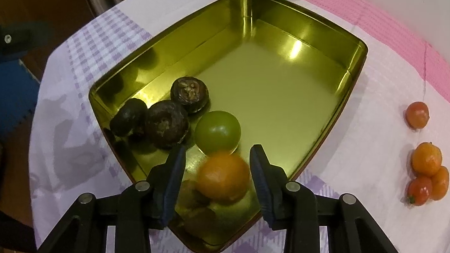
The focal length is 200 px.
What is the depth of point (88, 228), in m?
0.049
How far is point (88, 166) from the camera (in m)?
0.169
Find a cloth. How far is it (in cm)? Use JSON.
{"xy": [362, 157], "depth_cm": 14.1}
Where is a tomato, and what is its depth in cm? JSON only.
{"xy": [218, 130], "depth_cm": 14.3}
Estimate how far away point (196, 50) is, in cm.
23.8
